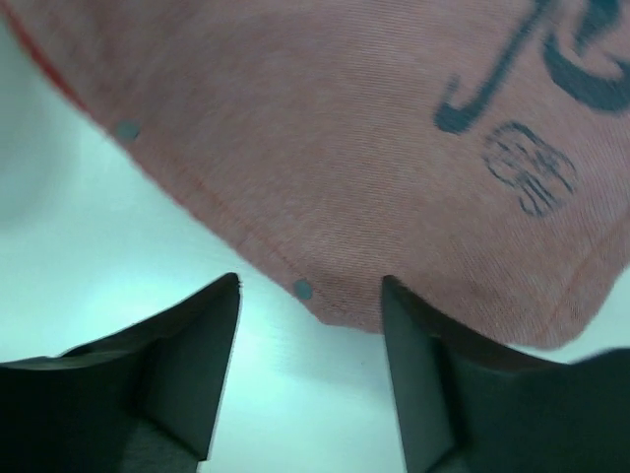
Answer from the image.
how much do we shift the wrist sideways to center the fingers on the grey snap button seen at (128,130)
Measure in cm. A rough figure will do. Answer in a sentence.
The left/right gap between the gripper fingers and the grey snap button seen at (128,130) measures 11 centimetres left.
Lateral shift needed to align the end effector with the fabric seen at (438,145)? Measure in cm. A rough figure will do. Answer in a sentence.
Lining my fingers up with the fabric seen at (438,145) takes a sideways move of 7 centimetres right.
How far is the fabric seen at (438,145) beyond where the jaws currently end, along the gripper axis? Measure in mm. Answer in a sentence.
Depth-wise, along the approach, the fabric seen at (438,145) lies in front of the fingers by 96 millimetres.
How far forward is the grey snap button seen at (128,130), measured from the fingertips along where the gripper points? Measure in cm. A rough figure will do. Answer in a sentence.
Counting only the direction the gripper points, the grey snap button seen at (128,130) is ahead of the jaw tips by 11 centimetres.
